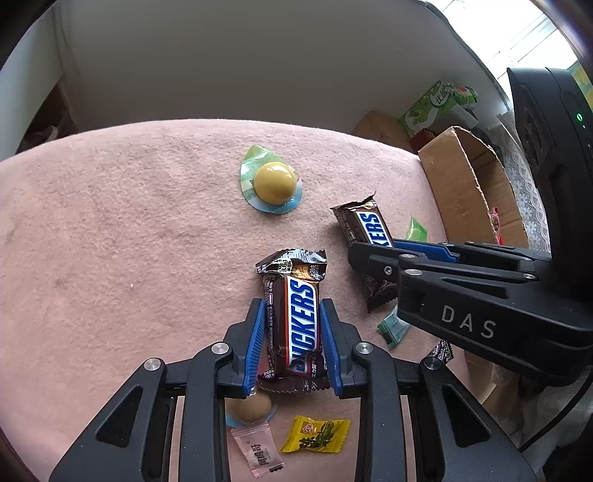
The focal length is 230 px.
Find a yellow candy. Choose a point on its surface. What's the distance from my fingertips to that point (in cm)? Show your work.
Where the fingertips would meet: at (291, 306), depth: about 13.1 cm
Yellow candy: at (274, 180), depth: about 13.6 cm
Ahead = object depth - fingertip depth = 13.6 - 13.1 = 0.5 cm
Right of the fingertips: about -1.0 cm
Down from the fingertips: about -7.6 cm
Total distance = sqrt(ahead^2 + right^2 + down^2) = sqrt(0.5^2 + (-1.0)^2 + (-7.6)^2) = 7.7 cm
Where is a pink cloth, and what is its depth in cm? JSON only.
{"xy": [132, 240], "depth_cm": 11.2}
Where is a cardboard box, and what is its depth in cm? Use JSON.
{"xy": [468, 180], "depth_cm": 16.5}
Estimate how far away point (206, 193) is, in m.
0.136
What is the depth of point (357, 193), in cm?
17.7
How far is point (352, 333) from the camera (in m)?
0.090
